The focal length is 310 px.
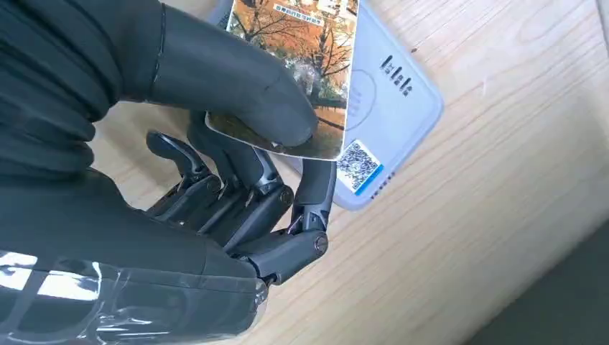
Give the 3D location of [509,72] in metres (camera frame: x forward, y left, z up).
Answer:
(0.214, -0.142, 0.071)

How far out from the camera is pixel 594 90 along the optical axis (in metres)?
0.237

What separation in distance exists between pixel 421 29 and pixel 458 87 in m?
0.046

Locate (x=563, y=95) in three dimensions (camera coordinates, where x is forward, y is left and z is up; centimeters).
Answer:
(23.1, -19.4, 5.9)

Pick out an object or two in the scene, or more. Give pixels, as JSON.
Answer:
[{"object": "sensor", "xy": [395, 100]}]

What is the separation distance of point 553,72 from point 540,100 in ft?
0.070

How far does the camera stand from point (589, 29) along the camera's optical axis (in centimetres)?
22.4

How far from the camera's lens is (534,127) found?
0.230m

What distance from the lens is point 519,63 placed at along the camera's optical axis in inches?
8.43

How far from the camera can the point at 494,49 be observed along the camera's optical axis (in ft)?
0.677

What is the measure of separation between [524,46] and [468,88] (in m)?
0.052

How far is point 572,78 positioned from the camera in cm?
22.9

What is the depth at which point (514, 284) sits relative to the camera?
0.845ft

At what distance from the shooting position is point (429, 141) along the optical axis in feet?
0.688

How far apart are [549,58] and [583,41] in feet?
0.104
